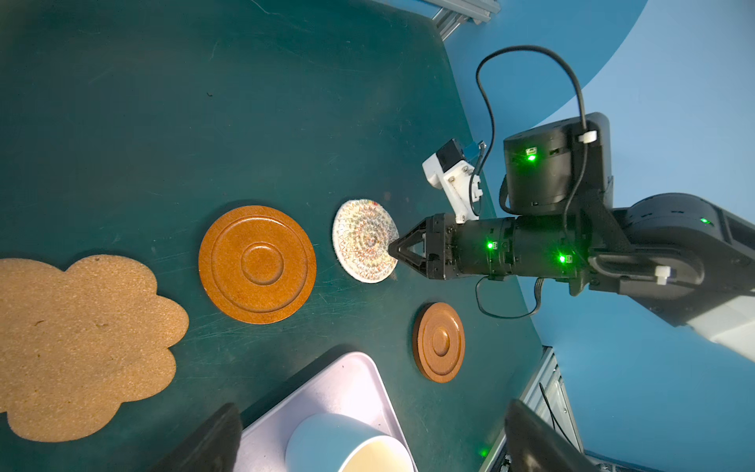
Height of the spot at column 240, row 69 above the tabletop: 0.0cm
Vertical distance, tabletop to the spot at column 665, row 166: 23.7cm
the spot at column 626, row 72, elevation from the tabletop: 22.1cm
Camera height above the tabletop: 27.5cm
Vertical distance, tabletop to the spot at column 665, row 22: 26.6cm
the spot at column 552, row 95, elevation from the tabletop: 13.0cm
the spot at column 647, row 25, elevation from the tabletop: 25.0cm
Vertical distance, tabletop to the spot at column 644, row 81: 23.6cm
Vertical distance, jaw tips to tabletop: 19.2cm
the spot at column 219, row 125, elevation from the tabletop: 0.0cm
